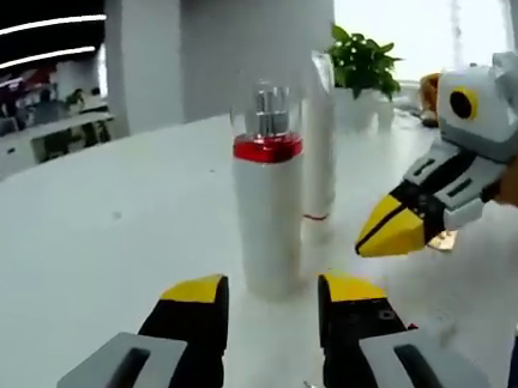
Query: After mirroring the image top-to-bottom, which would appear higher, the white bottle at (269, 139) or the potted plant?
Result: the white bottle
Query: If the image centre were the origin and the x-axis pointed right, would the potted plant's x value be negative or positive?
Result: positive
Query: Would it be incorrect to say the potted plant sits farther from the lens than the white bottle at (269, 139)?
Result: no
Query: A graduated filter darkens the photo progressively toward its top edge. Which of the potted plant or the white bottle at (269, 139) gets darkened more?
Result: the potted plant
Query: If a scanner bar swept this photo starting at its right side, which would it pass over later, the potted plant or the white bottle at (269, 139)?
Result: the white bottle
